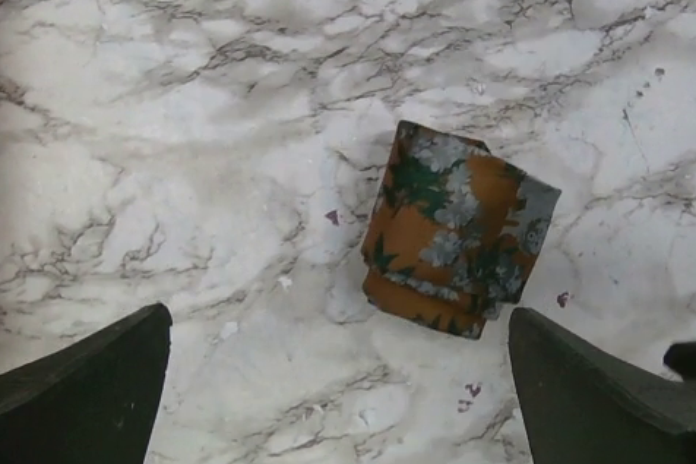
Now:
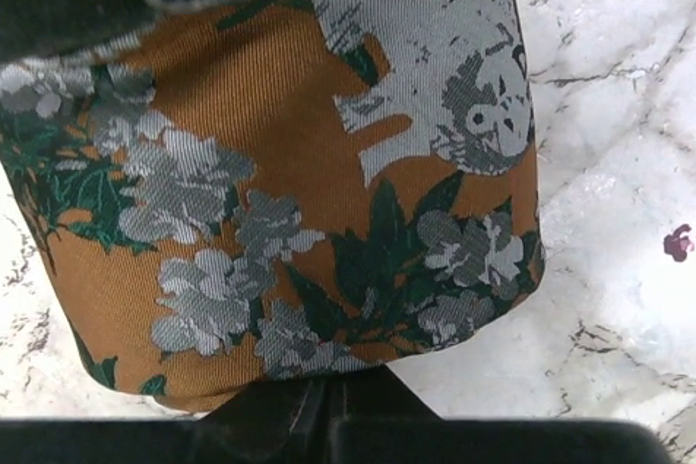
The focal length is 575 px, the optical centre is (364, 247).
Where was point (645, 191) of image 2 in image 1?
[554, 273]
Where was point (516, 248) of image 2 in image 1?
[516, 269]
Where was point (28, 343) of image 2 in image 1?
[282, 269]
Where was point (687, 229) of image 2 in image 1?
[567, 294]
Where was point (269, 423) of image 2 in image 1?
on the gripper
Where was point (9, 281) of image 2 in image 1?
[285, 239]
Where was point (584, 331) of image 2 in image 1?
hidden
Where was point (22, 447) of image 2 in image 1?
on the gripper
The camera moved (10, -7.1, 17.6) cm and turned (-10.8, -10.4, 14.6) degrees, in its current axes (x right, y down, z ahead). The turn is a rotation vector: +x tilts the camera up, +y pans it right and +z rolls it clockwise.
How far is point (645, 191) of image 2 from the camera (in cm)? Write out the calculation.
Same point in image 1: (554, 273)
Lens distortion: small
Corrected for the turn = (554, 273) rotated by (10.8, 10.4, -14.6) degrees = (668, 94)
Parallax in y = 94 − 191 = -97 px
Pixels from centre = 94 − 247 = -153 px
Depth = (focal length × move down − pixels from centre × move ahead) ÷ parallax = (575 × (-7.1) − (-153) × 17.6) ÷ (-97) = (-4082.5 − (-2692.8)) ÷ (-97) = -1389.7 ÷ (-97) = 14.3 cm
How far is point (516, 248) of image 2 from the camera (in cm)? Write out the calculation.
Same point in image 1: (516, 269)
Lens distortion: small
Corrected for the turn = (516, 269) rotated by (10.8, 10.4, -14.6) degrees = (624, 102)
Parallax in y = 102 − 248 = -146 px
Pixels from centre = 102 − 247 = -145 px
Depth = (focal length × move down − pixels from centre × move ahead) ÷ parallax = (575 × (-7.1) − (-145) × 17.6) ÷ (-146) = (-4082.5 − (-2552)) ÷ (-146) = -1530.5 ÷ (-146) = 10.5 cm
